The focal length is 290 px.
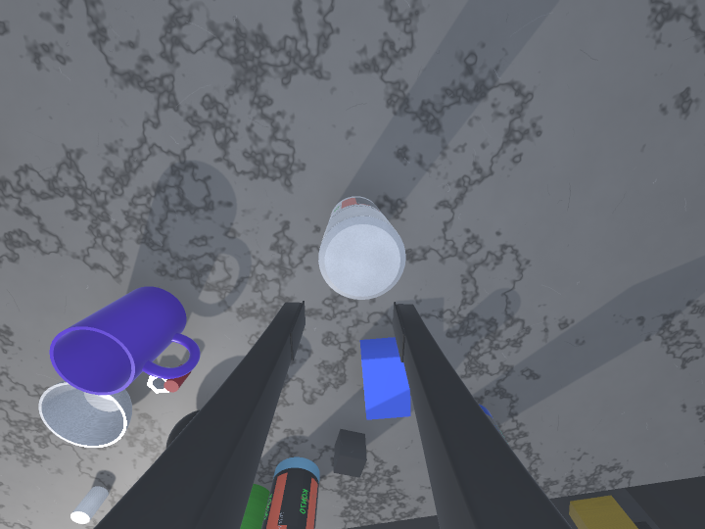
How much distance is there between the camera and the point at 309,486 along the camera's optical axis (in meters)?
0.372

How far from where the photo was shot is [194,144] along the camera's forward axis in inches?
10.79

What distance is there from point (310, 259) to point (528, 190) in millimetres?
232

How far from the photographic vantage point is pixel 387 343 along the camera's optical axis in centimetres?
33.2

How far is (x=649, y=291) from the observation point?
0.331 meters

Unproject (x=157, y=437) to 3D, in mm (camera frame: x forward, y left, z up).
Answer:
(384, 257, -228)

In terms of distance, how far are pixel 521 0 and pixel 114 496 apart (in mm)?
753

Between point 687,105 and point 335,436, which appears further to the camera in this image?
point 335,436

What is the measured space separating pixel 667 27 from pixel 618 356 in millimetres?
339

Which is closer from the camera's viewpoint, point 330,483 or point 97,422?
point 97,422

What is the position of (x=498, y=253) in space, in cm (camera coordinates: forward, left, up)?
(31.3, -15.7, 1.2)

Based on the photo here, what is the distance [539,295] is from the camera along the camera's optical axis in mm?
330

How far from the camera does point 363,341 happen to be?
340mm

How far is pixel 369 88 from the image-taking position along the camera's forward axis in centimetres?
26.2

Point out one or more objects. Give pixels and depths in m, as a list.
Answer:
- cap (175, 383): 0.324 m
- block (384, 379): 0.316 m
- bowl (85, 415): 0.357 m
- mug (137, 333): 0.259 m
- can (360, 251): 0.171 m

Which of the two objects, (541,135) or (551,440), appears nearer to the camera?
(541,135)

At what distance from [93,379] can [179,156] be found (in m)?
0.221

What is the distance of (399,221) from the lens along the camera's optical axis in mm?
301
